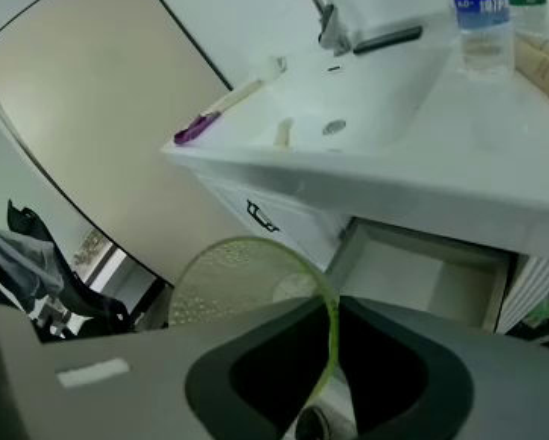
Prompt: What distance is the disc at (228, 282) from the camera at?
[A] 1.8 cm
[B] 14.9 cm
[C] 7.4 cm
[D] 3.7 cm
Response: B

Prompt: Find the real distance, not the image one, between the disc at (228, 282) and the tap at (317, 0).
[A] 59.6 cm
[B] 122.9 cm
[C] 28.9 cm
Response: A

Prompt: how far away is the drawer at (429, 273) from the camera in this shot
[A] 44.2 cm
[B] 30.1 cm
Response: B

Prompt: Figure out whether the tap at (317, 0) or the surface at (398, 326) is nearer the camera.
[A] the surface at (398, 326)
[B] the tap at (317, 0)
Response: A

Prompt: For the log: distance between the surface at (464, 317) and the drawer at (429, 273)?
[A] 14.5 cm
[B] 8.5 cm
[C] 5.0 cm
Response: B

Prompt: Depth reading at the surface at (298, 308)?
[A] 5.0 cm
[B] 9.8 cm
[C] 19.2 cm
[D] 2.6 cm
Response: B

